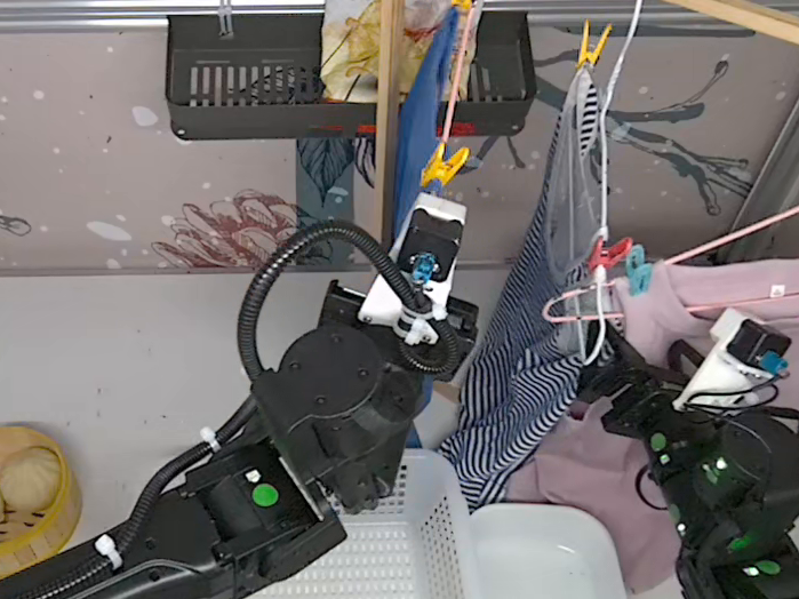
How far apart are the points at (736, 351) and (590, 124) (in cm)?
30.8
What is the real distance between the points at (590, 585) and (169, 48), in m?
0.754
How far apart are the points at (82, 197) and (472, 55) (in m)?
0.592
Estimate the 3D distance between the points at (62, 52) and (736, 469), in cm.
86.8
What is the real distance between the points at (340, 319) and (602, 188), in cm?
26.4
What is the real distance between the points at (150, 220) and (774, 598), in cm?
92.3
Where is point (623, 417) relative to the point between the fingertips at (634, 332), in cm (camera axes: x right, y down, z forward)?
-3.9, 7.3, -7.2
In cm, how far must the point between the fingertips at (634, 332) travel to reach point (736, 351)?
12.2
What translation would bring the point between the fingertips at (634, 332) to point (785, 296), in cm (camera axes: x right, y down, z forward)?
9.9, -2.9, -6.9
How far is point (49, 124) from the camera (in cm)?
109.6
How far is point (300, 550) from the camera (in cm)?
48.8
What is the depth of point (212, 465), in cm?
50.7
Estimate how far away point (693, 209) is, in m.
1.237
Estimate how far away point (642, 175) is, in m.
1.199
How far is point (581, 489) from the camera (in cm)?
97.4
